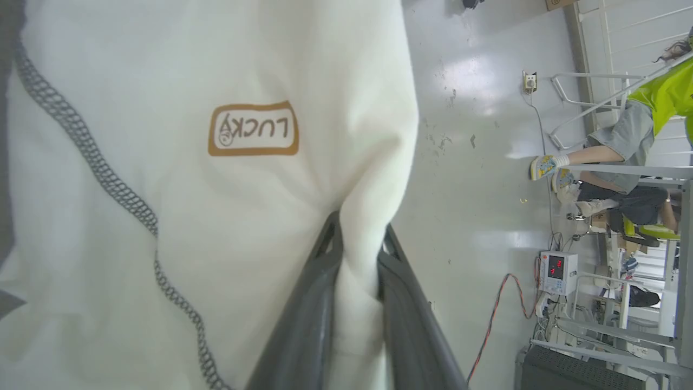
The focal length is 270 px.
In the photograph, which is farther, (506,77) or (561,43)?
(561,43)

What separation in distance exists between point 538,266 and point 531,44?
4.242 feet

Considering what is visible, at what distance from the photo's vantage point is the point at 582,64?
7.174 ft

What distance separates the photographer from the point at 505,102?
1261mm

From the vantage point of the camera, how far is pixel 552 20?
5.823 ft

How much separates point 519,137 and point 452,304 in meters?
0.940

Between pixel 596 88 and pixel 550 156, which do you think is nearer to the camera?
pixel 550 156

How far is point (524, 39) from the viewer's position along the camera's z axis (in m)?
1.439

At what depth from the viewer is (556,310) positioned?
1810 mm

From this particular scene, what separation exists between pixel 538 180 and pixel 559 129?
1.704 feet

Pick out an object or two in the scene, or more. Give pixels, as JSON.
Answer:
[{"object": "tan-bordered label", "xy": [253, 128]}, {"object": "garment", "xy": [178, 64]}]

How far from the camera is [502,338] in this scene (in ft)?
4.155

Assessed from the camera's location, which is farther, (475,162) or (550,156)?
(550,156)

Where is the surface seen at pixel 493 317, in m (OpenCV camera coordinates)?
(0.664, 0.557, 1.197)

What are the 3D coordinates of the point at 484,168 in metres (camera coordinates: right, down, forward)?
(0.580, -0.110, 1.123)

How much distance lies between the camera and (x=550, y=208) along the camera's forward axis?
1684 mm

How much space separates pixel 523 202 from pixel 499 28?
86.8 centimetres

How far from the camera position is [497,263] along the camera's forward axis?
1.204m
